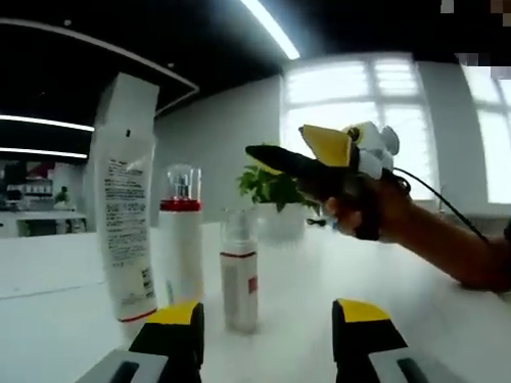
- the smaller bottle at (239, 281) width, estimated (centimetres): 3
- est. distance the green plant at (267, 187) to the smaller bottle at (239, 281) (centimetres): 63
